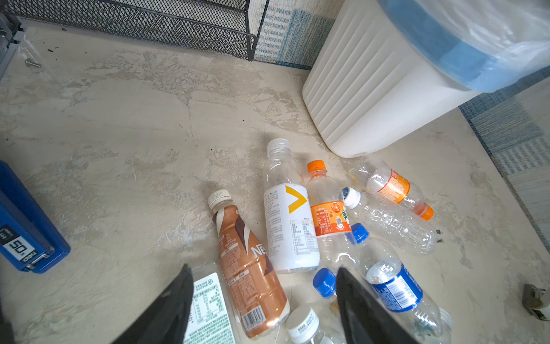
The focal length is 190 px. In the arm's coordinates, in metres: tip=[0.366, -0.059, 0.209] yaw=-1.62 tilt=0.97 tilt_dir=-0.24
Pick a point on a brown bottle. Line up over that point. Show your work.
Brown bottle: pixel (249, 262)
Going straight down, the gripper lands at: (226, 275)
Gap right in the picture ≈ 0.023 m
Gap up in the picture ≈ 0.013 m
Picture right, in the arm's axes = (cos(yaw), sin(yaw)) = (cos(-1.62), sin(-1.62)) = (-0.049, -0.999)
Picture up, in the arm's axes = (-sin(yaw), cos(yaw)) = (0.999, -0.049)
Move = gap right × picture right + gap up × picture up = 0.023 × (-0.049, -0.999) + 0.013 × (0.999, -0.049) = (0.012, -0.024) m
Target = tip + move = (0.366, -0.059) + (0.012, -0.024) = (0.378, -0.083) m
Distance to move = √(0.012² + (-0.024)²) = 0.027 m
Already lined up (within 0.02 m)? 0.027 ≥ 0.02, so no
